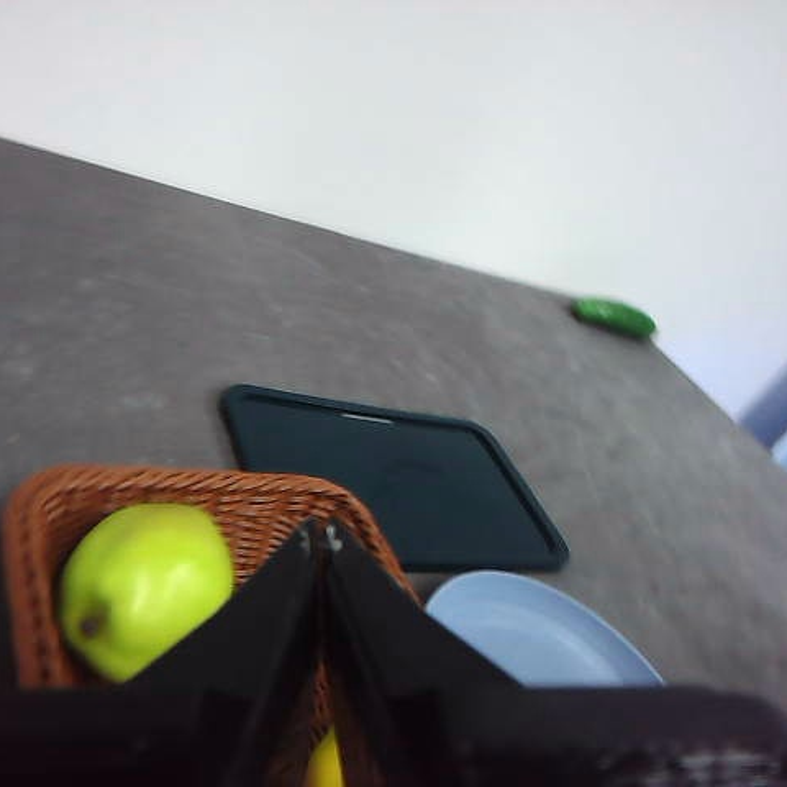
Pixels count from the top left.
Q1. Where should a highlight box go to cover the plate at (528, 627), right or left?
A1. right

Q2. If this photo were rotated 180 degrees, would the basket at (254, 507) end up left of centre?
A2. no

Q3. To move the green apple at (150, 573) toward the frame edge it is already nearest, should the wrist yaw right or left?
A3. right

